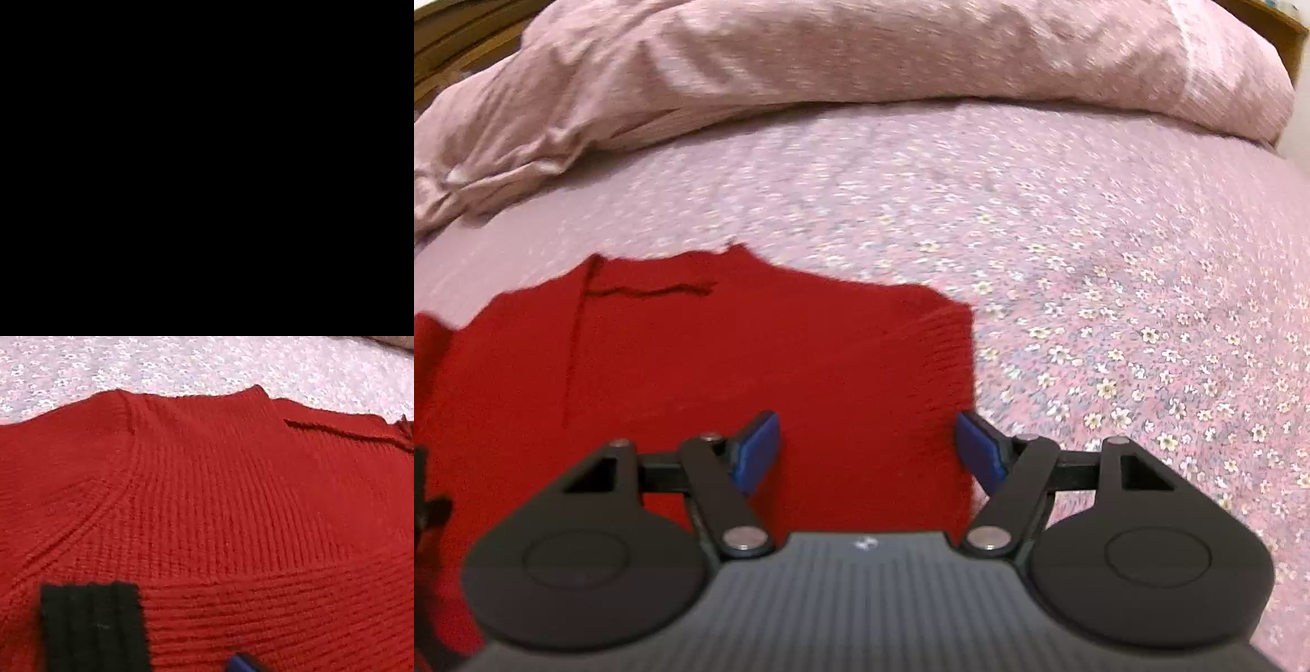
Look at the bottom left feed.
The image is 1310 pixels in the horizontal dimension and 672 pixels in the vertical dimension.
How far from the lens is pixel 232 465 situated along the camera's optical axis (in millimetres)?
250

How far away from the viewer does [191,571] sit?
18.4 cm

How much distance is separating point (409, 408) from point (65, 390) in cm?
32.9

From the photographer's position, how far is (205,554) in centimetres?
19.3

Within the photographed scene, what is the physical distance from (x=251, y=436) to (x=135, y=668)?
18.1 cm

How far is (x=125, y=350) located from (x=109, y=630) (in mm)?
302

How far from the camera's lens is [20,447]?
230 millimetres

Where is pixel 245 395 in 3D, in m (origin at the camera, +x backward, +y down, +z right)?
(-0.320, -0.082, 0.031)

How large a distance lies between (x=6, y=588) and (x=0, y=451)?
105 mm

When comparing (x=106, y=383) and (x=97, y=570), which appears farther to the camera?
(x=106, y=383)

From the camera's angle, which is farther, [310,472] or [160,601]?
[310,472]

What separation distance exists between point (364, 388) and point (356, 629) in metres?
0.309

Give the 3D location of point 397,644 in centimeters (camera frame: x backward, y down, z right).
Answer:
(-16.7, 5.6, 8.5)

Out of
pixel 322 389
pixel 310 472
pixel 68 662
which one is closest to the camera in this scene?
pixel 68 662

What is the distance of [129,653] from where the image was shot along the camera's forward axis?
13.9 centimetres

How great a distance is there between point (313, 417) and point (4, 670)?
28.1cm

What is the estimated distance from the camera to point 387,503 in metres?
0.260

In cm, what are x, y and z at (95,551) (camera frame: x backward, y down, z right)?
(-18.1, 2.0, -4.8)

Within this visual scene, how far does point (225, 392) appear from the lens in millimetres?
345

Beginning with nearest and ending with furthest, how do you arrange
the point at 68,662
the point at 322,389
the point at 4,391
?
1. the point at 68,662
2. the point at 4,391
3. the point at 322,389

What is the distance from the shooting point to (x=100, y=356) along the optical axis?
361 mm

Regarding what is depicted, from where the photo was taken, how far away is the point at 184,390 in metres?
0.336
